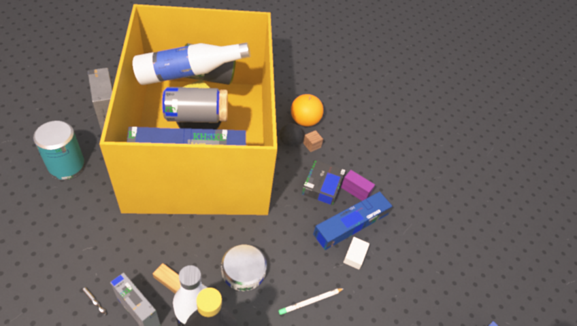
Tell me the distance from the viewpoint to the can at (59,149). 37.0 inches
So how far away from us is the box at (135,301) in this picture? 31.4 inches
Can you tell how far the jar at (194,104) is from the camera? 36.9 inches
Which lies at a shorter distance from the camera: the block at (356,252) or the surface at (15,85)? The block at (356,252)
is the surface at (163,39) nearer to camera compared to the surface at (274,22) Yes
